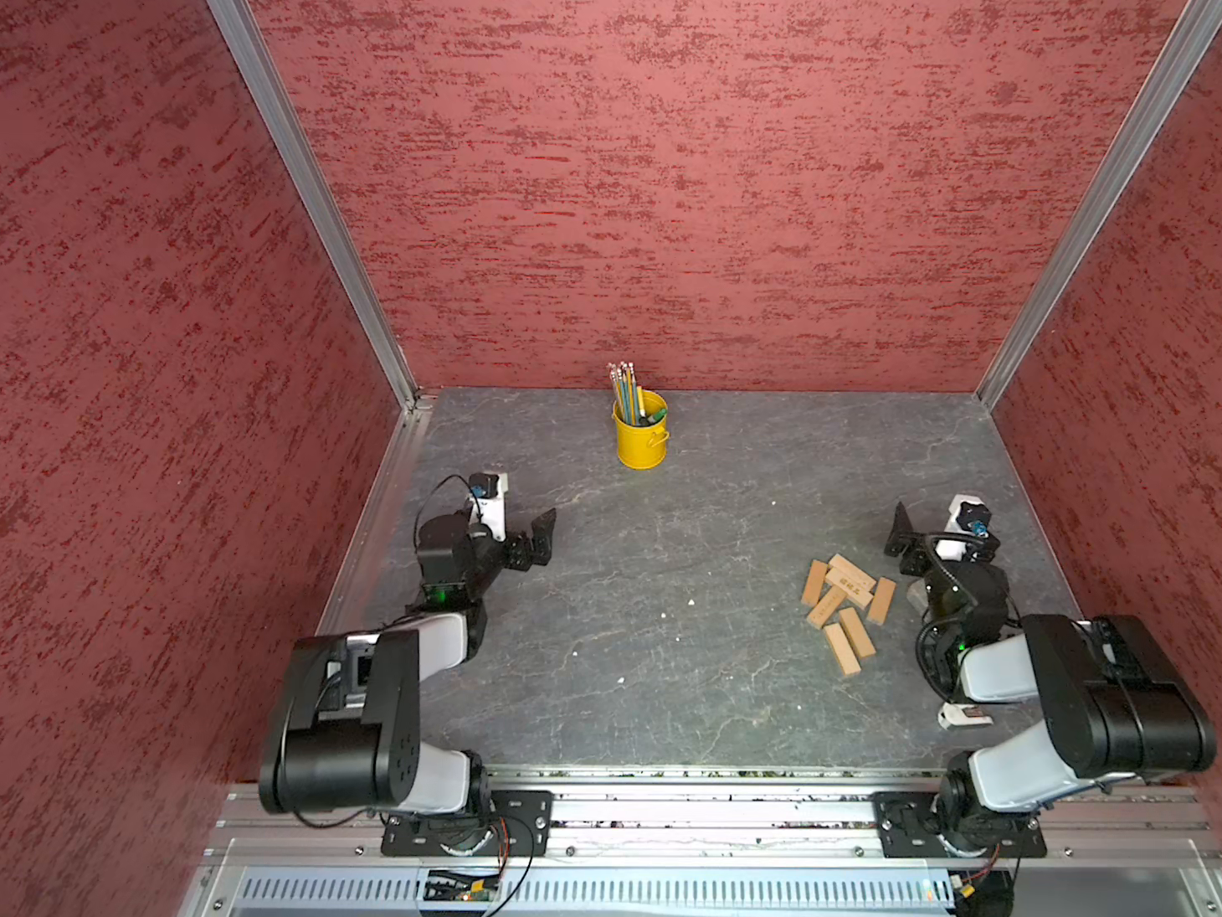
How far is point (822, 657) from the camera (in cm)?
89.6
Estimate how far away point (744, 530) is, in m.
1.039
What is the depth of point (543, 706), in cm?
85.1
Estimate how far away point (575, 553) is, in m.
1.003
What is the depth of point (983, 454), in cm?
115.2
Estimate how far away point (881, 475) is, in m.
1.119
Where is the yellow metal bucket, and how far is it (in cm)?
(641, 445), 106.0 cm
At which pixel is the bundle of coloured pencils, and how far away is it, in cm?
(632, 403), 105.3 cm
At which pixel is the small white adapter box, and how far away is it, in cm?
(951, 714), 82.3 cm
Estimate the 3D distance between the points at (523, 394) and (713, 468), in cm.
42.2
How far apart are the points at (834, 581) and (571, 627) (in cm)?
42.0
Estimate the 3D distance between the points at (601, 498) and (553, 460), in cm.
12.9
